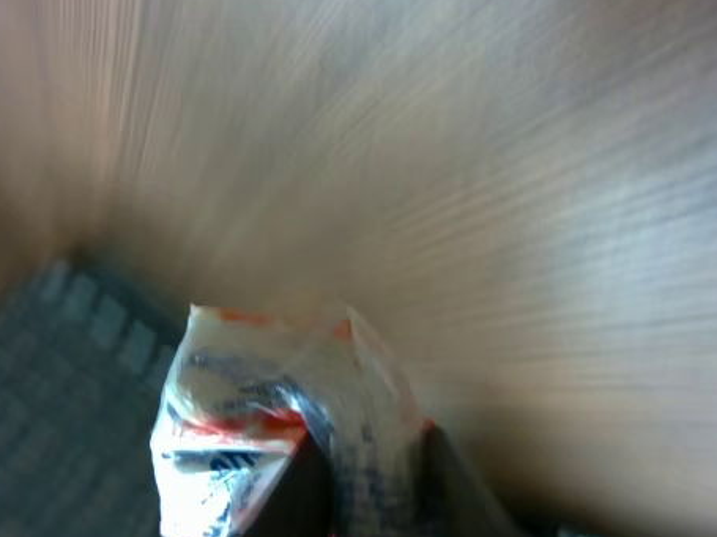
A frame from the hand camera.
Input: From where the camera stands, is the point at (390, 117) or the point at (333, 444) closer?
Output: The point at (333, 444)
Input: From where the camera stands, is the point at (96, 144) or the point at (440, 266) closer?
Output: The point at (440, 266)
Input: From where the camera stands, is the point at (689, 501) or the point at (218, 55) closer?
Output: The point at (218, 55)
Input: How far is the point at (522, 181) from me, looking through this camera?
Output: 15.5 centimetres
